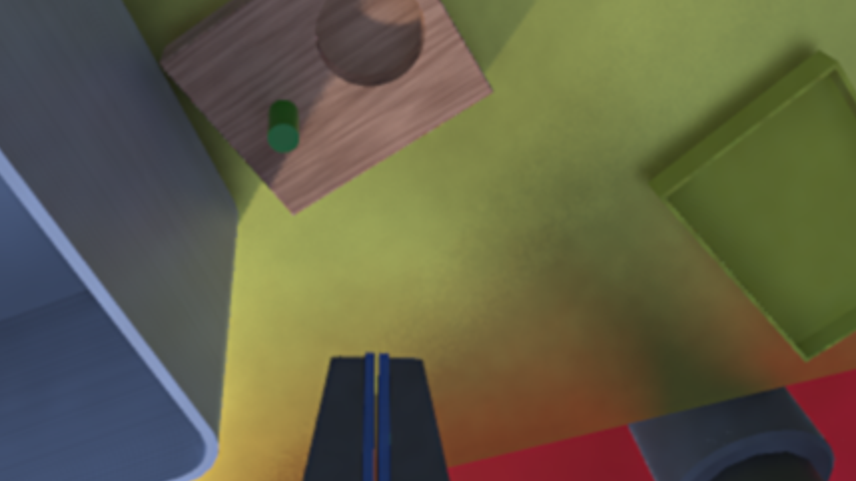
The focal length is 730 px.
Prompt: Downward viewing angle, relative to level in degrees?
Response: 54 degrees.

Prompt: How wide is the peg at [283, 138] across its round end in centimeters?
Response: 1.0 cm.

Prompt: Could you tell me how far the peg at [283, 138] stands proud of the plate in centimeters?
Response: 1.8 cm.

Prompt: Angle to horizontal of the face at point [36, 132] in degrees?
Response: 90 degrees.

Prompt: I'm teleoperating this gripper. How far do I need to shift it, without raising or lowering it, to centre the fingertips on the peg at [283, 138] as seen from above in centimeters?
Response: 1.7 cm.

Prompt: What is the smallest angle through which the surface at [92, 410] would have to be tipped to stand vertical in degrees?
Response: 0 degrees.

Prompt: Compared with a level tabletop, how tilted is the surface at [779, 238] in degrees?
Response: 0 degrees.

